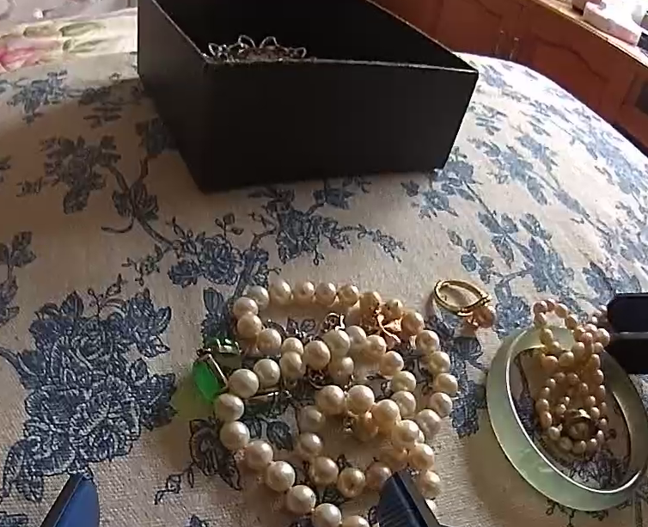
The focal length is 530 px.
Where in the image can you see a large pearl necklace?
[328,401]

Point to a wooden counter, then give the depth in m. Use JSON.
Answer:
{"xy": [543, 14], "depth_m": 1.282}

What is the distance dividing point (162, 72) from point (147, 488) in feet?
0.604

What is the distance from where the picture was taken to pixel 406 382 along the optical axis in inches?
6.08

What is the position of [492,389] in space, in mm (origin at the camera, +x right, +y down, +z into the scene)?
(56, 39, 164)

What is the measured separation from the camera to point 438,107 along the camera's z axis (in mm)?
230

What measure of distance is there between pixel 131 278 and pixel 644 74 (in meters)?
1.356

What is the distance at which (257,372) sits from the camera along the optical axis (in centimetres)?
14.0

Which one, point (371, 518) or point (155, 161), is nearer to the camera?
point (371, 518)

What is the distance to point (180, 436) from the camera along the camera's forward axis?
13.1 cm

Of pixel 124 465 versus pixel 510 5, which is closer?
pixel 124 465

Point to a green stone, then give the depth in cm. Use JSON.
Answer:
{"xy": [212, 375], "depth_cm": 13.6}

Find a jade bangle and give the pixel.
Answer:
(564, 484)

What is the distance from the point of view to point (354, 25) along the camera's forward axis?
29.7 centimetres

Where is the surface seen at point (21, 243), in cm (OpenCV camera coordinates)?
(-10.8, -1.0, 17.0)

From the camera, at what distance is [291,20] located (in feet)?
0.962

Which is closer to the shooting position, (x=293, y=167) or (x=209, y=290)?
(x=209, y=290)

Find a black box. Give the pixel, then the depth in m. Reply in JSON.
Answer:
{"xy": [311, 91], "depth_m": 0.196}

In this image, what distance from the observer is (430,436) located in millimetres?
146

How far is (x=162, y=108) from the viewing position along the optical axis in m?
0.239

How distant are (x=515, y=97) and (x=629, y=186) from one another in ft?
0.371

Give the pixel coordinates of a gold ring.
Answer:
[461,297]

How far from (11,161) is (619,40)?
4.861 ft
